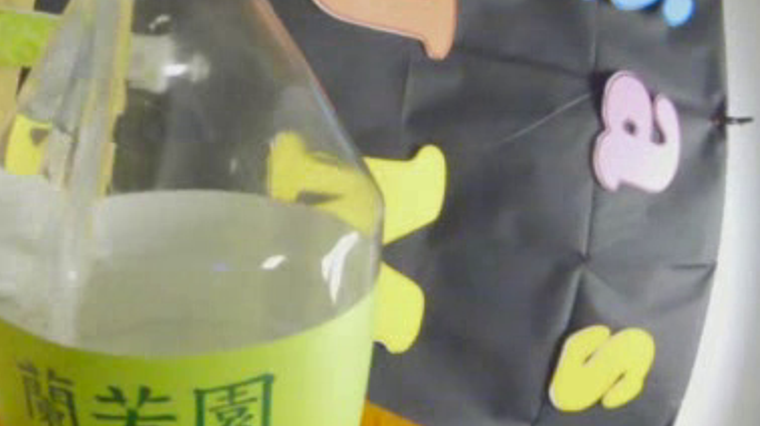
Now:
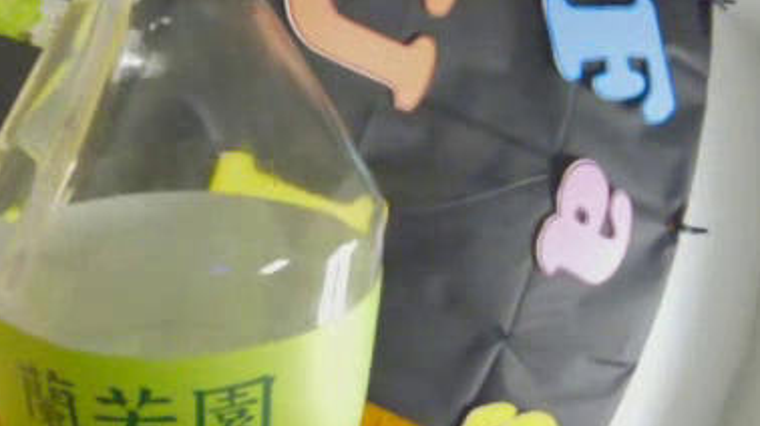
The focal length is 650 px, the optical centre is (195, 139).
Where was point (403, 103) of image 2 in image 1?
[434, 52]
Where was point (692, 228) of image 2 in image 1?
[737, 118]
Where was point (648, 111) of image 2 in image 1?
[668, 14]
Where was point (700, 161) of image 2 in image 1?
[729, 52]
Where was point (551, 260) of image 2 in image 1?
[611, 176]
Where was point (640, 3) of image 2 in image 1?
out of view
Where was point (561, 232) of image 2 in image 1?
[615, 146]
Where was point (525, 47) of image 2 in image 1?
out of view
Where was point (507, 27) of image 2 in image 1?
out of view
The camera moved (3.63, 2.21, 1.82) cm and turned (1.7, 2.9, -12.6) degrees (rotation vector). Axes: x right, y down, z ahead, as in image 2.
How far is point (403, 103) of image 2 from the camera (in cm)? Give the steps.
In image 1: (434, 52)
Lens distortion: too large to triangulate
Estimated depth ≈ 92.6 cm
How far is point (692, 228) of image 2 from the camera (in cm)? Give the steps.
In image 1: (737, 118)
Lens distortion: too large to triangulate
Estimated depth ≈ 109.1 cm
